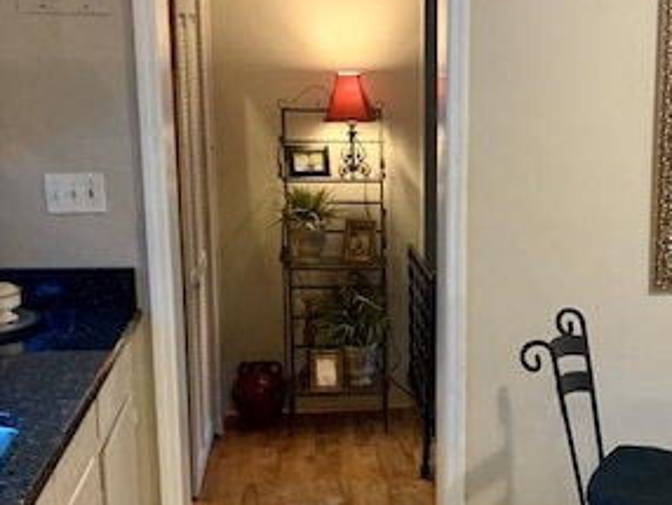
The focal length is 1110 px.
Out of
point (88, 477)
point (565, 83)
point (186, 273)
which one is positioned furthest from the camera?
point (186, 273)

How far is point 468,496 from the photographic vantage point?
3.37 meters

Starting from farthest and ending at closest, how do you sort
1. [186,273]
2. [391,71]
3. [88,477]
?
[391,71]
[186,273]
[88,477]

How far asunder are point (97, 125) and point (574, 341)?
1.44 meters

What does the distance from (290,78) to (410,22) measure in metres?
0.59

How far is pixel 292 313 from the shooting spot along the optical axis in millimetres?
5127

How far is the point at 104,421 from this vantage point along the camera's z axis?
2.79 meters

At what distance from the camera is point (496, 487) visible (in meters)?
3.37

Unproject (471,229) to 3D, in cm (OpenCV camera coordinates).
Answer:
(39, -7, 321)

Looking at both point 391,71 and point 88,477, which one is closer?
point 88,477

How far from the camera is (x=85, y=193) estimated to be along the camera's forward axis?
125 inches

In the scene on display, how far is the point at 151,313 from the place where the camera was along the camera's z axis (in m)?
3.25

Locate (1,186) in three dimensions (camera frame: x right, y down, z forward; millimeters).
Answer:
(-893, -171, 3181)

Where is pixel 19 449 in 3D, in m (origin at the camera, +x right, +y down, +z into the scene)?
(-0.58, 0.37, 2.13)

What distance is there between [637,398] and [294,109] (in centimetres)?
231

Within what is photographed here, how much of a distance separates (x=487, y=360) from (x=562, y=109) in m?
0.77

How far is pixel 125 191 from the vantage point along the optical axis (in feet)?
10.5

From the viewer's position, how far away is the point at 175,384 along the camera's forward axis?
131 inches

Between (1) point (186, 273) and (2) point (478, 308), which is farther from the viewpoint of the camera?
(1) point (186, 273)

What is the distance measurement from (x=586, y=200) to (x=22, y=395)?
5.38 feet

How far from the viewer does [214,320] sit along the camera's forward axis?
4926mm

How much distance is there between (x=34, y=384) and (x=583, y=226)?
1.58 metres
